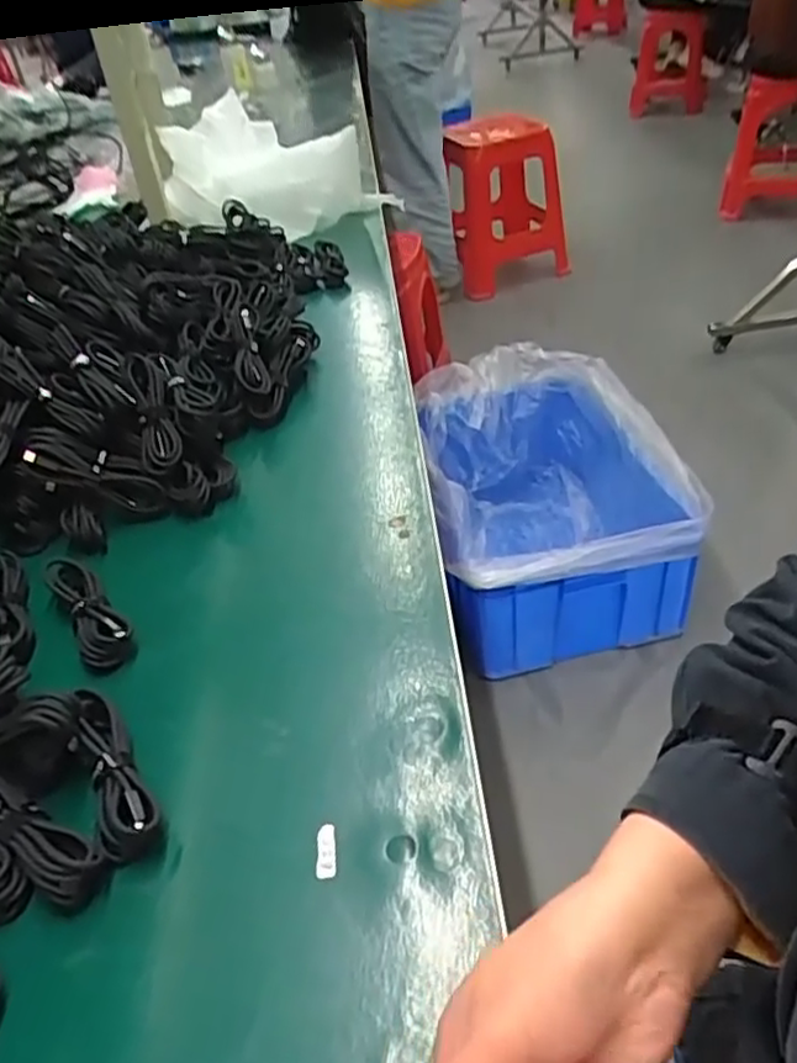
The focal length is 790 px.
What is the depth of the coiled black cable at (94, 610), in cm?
56.1
